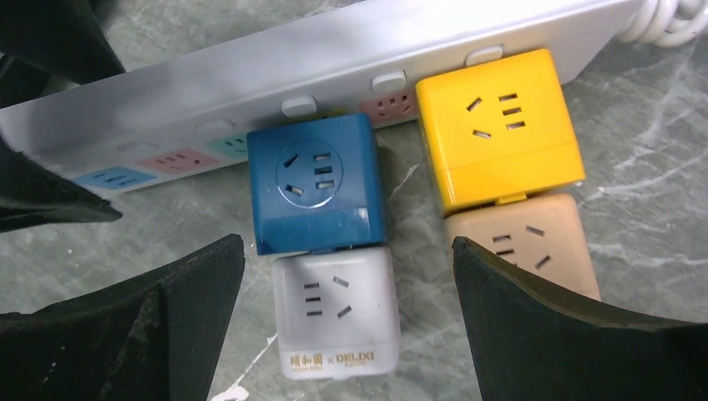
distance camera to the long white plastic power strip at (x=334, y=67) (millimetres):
148
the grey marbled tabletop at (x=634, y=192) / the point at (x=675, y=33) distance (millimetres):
86
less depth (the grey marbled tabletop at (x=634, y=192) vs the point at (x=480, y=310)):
point at (x=480, y=310)
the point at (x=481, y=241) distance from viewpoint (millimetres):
158
